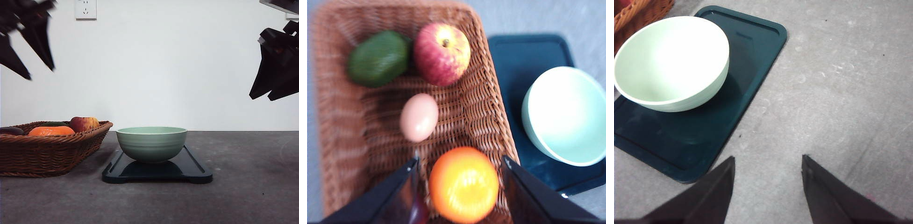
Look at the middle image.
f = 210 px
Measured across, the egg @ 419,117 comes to 43 millimetres.
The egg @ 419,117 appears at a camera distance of 245 millimetres.
